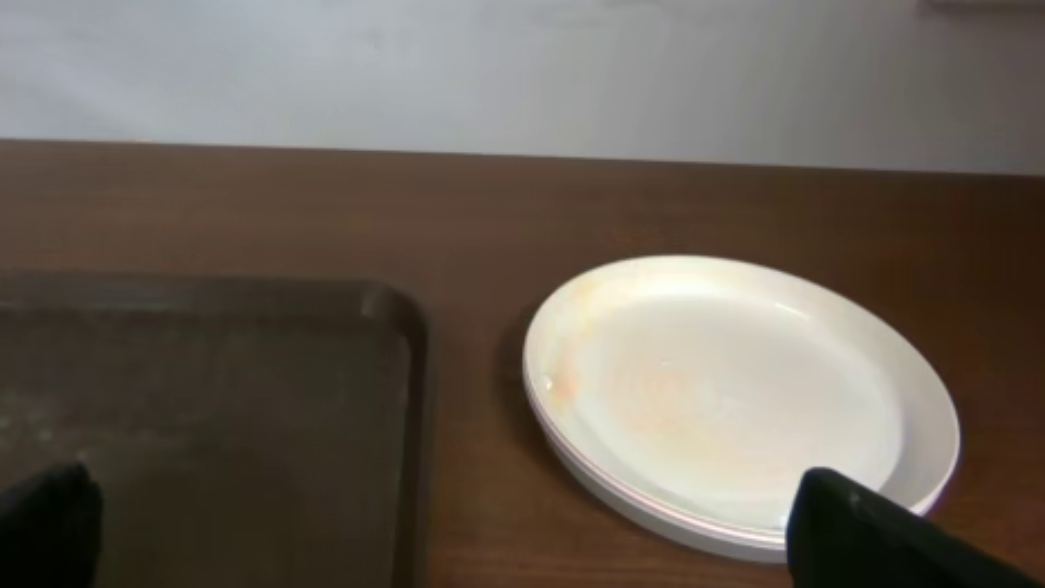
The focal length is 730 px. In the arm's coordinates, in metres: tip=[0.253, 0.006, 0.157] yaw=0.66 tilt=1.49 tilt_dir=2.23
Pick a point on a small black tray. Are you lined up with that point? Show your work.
Small black tray: at (229, 391)
Going straight down, the gripper lands: below the image
Offset right in the image ~ -0.103 m
Offset up in the image ~ 0.209 m
Image right, in the arm's axes = (cos(yaw), sin(yaw)) = (cos(0.66), sin(0.66)) = (0.790, 0.613)
Image up, in the arm's axes = (-sin(yaw), cos(yaw)) = (-0.613, 0.790)
Move = offset right * image right + offset up * image up = -0.103 * (0.790, 0.613) + 0.209 * (-0.613, 0.790) = (-0.209, 0.102) m
New position = tip + move = (0.253, 0.006) + (-0.209, 0.102) = (0.044, 0.108) m
Length of the move = sqrt((-0.209)**2 + 0.102**2) = 0.233 m
Lined up (within 0.02 m)? 0.233 >= 0.02, so no
